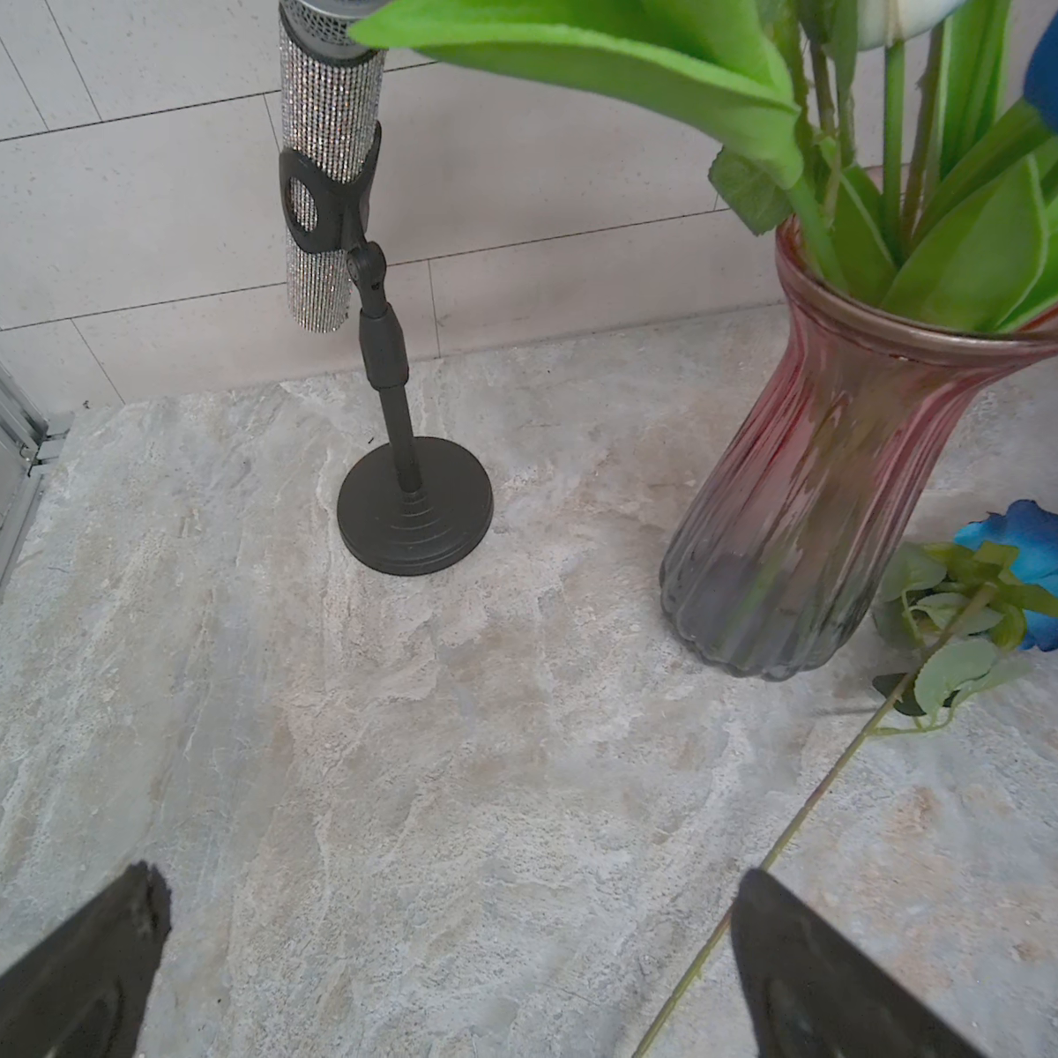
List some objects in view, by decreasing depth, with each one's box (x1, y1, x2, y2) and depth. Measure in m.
black microphone stand: [279, 124, 493, 576]; 0.416 m
silver rhinestone microphone: [279, 0, 387, 333]; 0.221 m

